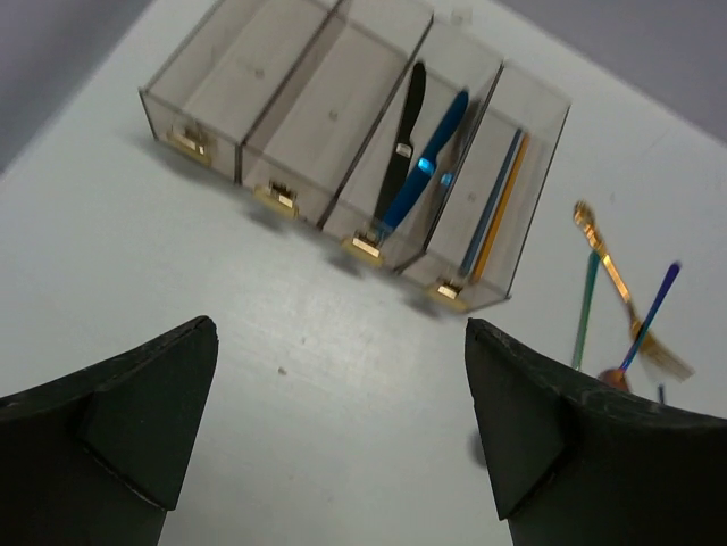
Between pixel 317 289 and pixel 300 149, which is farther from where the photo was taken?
pixel 300 149

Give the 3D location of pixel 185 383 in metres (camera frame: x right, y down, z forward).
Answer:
(-0.047, 0.030, 0.124)

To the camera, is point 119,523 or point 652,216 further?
point 652,216

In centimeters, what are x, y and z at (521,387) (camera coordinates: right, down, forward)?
(3.6, 2.4, 9.7)

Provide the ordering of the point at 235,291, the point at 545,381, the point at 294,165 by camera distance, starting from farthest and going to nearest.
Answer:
the point at 294,165 > the point at 235,291 > the point at 545,381

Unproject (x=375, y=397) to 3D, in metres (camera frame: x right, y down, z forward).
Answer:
(0.017, 0.100, 0.370)

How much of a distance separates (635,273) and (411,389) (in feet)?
0.955

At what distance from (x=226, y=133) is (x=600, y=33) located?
445mm

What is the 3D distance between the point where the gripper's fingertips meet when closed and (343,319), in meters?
0.231

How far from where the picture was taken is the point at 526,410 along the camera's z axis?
94 mm

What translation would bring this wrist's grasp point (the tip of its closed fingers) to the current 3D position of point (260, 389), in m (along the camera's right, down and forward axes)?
(-0.068, 0.071, 0.198)

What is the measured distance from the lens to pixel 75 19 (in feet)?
1.241

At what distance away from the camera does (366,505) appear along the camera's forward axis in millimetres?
347

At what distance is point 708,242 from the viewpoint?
52.0cm

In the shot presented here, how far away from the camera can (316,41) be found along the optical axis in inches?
17.08

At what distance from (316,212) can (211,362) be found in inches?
9.13

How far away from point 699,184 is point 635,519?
0.631 metres

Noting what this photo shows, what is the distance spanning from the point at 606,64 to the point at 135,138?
1.773 feet

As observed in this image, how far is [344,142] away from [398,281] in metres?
0.141

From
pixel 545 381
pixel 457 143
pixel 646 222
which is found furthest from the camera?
pixel 646 222

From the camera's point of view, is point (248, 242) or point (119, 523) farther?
point (248, 242)

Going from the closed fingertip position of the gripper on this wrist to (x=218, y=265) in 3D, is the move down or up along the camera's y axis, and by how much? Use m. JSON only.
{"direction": "up", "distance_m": 0.026}

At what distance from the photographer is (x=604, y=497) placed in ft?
0.217

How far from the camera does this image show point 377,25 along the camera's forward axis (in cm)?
45.1

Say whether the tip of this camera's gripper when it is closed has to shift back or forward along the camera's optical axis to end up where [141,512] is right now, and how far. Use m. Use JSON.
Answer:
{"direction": "back", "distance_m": 0.050}

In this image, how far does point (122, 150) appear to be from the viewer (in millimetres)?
366

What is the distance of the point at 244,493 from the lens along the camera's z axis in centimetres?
32.7
